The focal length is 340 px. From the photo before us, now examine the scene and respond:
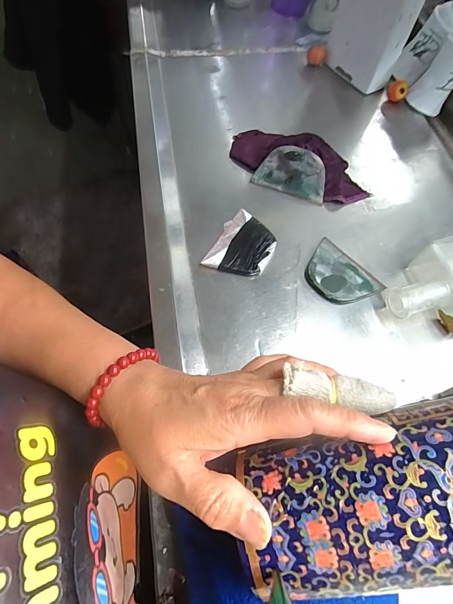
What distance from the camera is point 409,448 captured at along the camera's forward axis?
6.78 inches

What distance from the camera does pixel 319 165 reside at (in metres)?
0.410

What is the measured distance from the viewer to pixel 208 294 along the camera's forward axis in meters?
0.349

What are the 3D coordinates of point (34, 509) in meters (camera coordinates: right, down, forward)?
(-0.095, 0.103, 0.170)

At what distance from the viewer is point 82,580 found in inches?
7.11

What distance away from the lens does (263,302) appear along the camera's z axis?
35.0 centimetres

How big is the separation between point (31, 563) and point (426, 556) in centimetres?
18.2

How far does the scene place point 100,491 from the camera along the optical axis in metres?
0.236

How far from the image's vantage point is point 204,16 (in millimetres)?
670

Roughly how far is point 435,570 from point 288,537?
0.066 m

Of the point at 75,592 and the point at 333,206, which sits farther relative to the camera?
the point at 333,206

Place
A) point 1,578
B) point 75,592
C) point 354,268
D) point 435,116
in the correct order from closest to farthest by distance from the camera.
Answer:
point 1,578 < point 75,592 < point 354,268 < point 435,116

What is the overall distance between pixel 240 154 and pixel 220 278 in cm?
18.9

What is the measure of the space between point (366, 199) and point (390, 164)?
79 mm

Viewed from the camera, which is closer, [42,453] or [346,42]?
[42,453]

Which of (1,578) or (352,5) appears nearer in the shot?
(1,578)

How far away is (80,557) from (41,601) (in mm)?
27

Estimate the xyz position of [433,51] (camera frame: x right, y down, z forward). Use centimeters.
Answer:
(30.3, -36.7, 50.2)

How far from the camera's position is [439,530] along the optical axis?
6.08 inches

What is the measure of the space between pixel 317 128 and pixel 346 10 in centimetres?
15.6

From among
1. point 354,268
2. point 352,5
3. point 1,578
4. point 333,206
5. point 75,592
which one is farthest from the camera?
point 352,5

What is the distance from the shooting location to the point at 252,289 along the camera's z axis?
0.356m

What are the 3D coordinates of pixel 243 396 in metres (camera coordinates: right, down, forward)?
(0.010, 0.053, 0.190)
